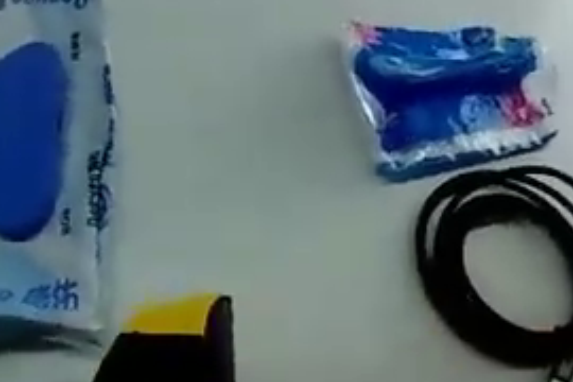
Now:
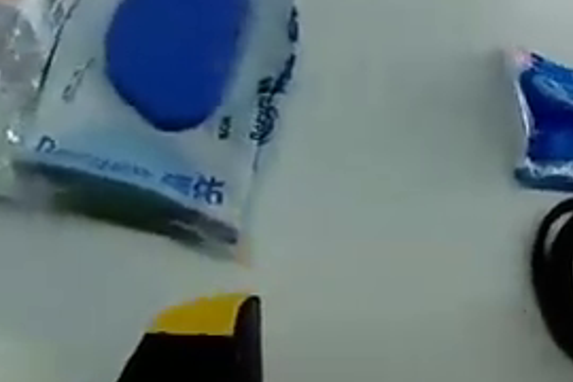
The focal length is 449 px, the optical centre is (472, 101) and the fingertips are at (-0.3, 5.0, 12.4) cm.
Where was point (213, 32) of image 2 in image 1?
[39, 118]
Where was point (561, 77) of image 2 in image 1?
[410, 46]
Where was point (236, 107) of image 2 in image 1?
[72, 194]
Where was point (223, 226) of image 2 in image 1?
[82, 330]
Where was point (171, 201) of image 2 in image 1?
[31, 321]
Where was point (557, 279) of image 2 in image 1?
[448, 274]
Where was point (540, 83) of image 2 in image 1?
[379, 64]
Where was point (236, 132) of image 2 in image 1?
[76, 223]
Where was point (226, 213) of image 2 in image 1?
[81, 317]
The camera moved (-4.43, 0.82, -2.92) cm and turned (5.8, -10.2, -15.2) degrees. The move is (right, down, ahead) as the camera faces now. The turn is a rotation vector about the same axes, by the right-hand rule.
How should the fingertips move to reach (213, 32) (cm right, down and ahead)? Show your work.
In image 1: (39, 118)
Lens distortion: too large to triangulate
Estimated depth ≈ 20.2 cm
Right of the camera ≈ -13.3 cm
Down from the camera ≈ -3.5 cm
Offset = (right, down, depth) - fingertips = (-13.3, -3.5, 20.2) - (-0.3, 5.0, 12.4) = (-13.0, -8.5, 7.8) cm
Would the fingertips close on that exact spot? no
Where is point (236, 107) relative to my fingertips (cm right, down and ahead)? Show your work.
In image 1: (72, 194)
Lens distortion: too large to triangulate
Estimated depth ≈ 18.9 cm
Right of the camera ≈ -11.0 cm
Down from the camera ≈ 0.3 cm
Offset = (right, down, depth) - fingertips = (-11.0, 0.3, 18.9) - (-0.3, 5.0, 12.4) = (-10.7, -4.7, 6.5) cm
Would the fingertips close on that exact spot? no
